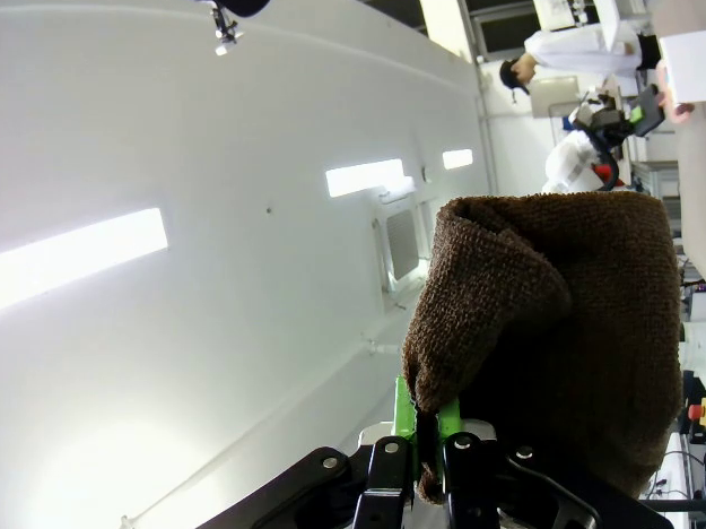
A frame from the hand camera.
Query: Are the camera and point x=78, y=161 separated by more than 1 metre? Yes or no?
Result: Yes
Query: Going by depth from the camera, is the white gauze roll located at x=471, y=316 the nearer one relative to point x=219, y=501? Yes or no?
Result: No white gauze roll in view, so I can't say.
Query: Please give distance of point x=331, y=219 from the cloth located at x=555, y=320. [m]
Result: Estimated: 2.45 metres.
